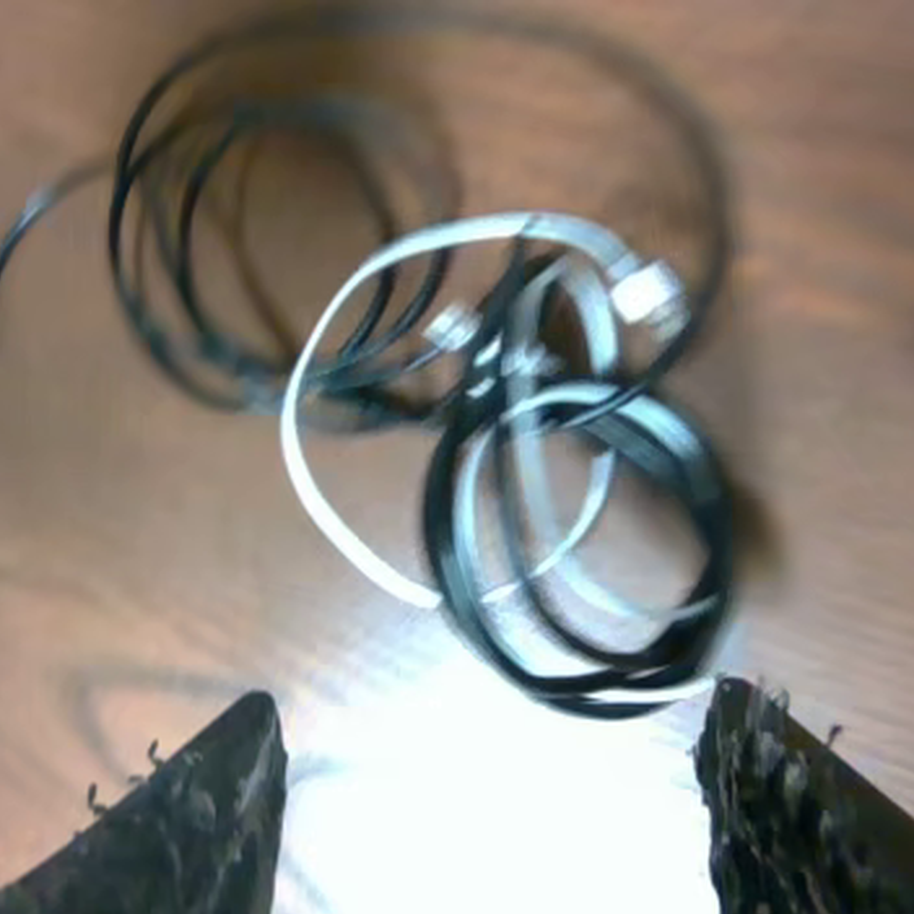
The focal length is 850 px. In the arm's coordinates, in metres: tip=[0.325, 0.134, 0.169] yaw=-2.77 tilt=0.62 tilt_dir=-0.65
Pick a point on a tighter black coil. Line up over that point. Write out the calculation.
Tighter black coil: at (691, 523)
Going straight down, the gripper lands at: (676, 625)
Error right in the image ≈ 0.005 m
Error up in the image ≈ 0.031 m
Image right, in the arm's axes = (cos(yaw), sin(yaw)) = (cos(-2.77), sin(-2.77)) = (-0.932, -0.363)
Image up, in the arm's axes = (-sin(yaw), cos(yaw)) = (0.363, -0.932)
Move = error right × image right + error up × image up = 0.005 × (-0.932, -0.363) + 0.031 × (0.363, -0.932) = (0.007, -0.031) m
Goal = tip + move = (0.325, 0.134) + (0.007, -0.031) = (0.332, 0.103) m
Length of the move = √(0.007² + (-0.031)²) = 0.032 m
Lined up before the move (within 0.02 m)? 0.032 ≥ 0.02, so no
